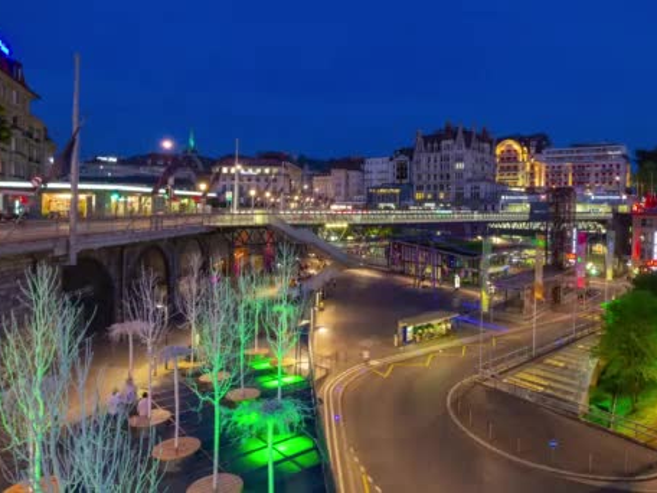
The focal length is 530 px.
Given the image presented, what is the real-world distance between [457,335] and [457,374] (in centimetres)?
1027

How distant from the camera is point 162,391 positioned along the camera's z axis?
2904 centimetres

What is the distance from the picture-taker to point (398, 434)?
2530 cm

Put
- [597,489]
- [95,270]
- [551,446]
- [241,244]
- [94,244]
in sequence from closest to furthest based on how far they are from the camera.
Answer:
[597,489] → [551,446] → [94,244] → [95,270] → [241,244]

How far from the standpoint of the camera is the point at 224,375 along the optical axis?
1070 inches

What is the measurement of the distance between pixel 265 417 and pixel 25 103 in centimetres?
7057

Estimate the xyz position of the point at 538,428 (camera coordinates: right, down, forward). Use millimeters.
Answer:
(10782, 9382, 26602)

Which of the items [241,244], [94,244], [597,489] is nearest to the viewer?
[597,489]

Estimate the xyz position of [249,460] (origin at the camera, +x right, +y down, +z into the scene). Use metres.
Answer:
(-3.05, 8.40, 21.18)

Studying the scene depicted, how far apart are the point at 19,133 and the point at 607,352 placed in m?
70.8

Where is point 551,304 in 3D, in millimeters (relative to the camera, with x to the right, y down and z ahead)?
(24083, 6324, 55858)

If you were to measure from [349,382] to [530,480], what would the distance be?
1346 centimetres

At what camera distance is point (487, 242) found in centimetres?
4312

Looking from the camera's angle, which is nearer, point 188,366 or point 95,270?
point 188,366

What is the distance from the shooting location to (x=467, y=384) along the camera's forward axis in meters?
32.5

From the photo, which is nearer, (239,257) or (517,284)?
(517,284)

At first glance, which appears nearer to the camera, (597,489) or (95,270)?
(597,489)

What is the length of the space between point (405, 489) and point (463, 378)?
1426cm

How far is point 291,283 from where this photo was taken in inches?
2402

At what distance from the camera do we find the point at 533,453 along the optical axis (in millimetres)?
23748

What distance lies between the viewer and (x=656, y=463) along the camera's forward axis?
22.8 meters

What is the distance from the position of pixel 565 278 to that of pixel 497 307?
1637 centimetres

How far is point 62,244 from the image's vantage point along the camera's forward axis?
2827 centimetres
